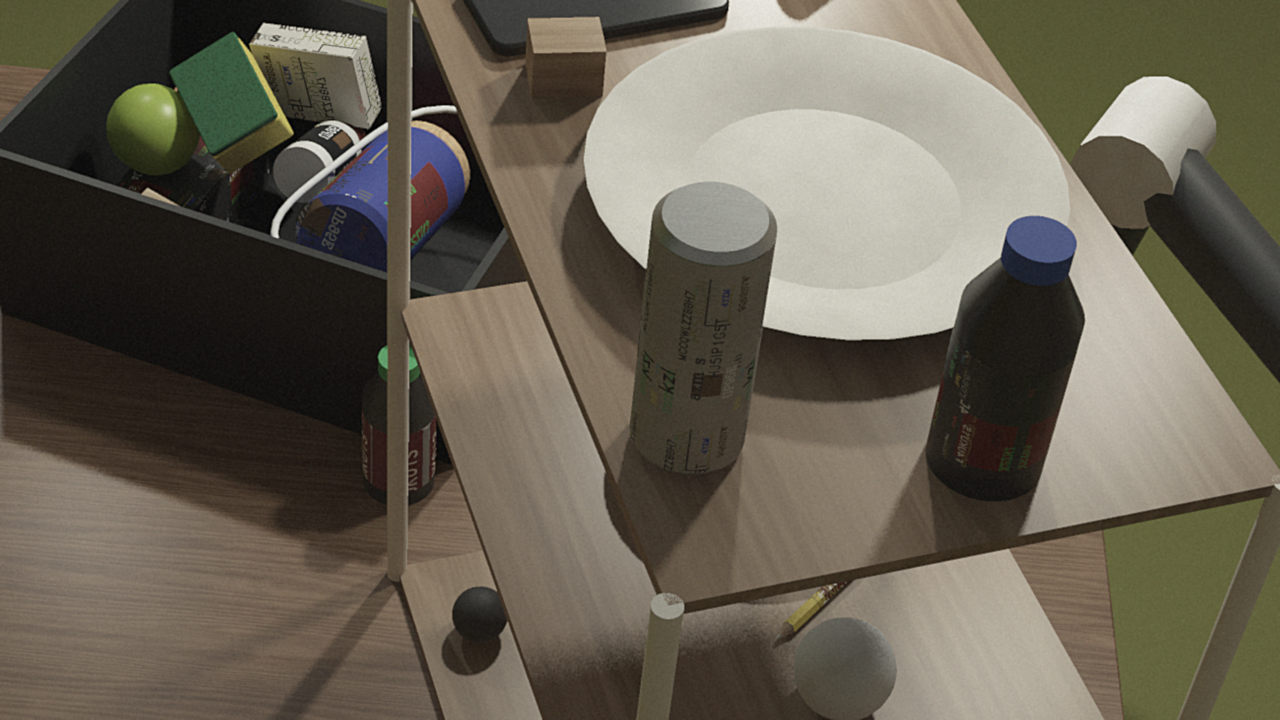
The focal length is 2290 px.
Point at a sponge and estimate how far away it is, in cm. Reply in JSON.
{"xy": [231, 103], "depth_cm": 180.0}
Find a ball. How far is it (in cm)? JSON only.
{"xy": [845, 669], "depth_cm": 123.3}
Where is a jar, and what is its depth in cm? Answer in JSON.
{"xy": [362, 199], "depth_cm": 170.6}
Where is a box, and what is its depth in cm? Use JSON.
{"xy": [318, 74], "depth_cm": 185.3}
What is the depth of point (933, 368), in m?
1.10
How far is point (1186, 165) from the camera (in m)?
1.36
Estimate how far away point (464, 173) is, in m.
1.83
